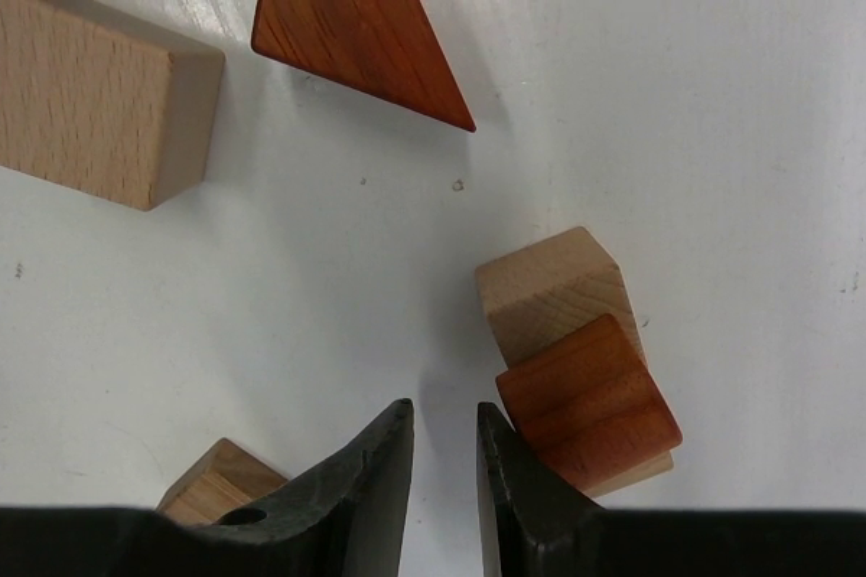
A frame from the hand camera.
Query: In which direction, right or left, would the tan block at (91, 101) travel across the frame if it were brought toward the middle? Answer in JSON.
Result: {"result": "right"}
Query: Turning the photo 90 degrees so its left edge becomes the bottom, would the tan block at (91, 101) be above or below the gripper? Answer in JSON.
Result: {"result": "below"}
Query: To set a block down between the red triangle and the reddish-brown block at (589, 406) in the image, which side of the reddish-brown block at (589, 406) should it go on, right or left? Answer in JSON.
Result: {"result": "left"}
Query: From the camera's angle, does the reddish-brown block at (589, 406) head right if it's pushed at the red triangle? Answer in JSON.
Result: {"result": "no"}
